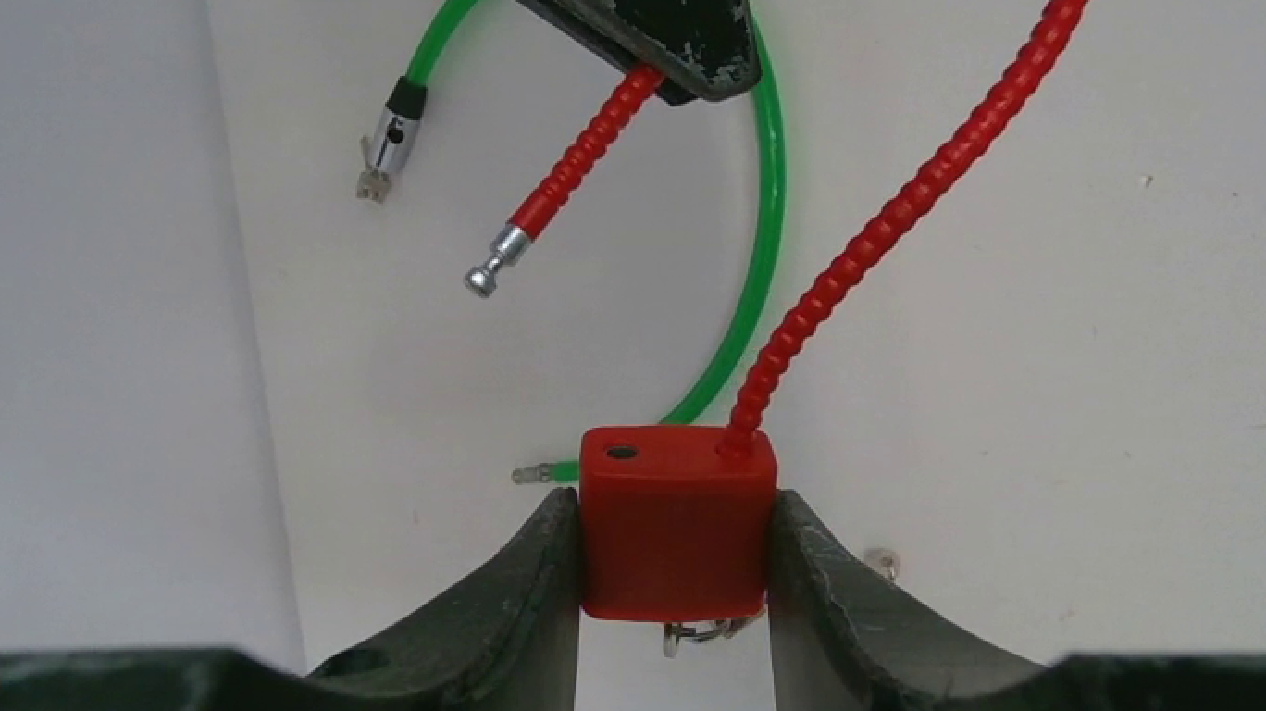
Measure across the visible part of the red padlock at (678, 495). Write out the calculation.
Physical size ≈ 3.5 cm
Edges: (678, 426), (678, 621)
Size in pixels = 621 - 426 = 195 px
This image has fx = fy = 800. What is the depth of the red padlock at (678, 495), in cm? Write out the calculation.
Distance = focal length × physical size / size in pixels = 800 × 3.5 / 195 = 14.4 cm
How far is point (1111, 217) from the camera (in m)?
0.295
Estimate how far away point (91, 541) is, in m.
0.553
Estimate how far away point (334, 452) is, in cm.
60.0
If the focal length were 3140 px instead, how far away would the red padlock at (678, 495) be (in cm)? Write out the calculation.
Distance = focal length × physical size / size in pixels = 3140 × 3.5 / 195 = 56.4 cm
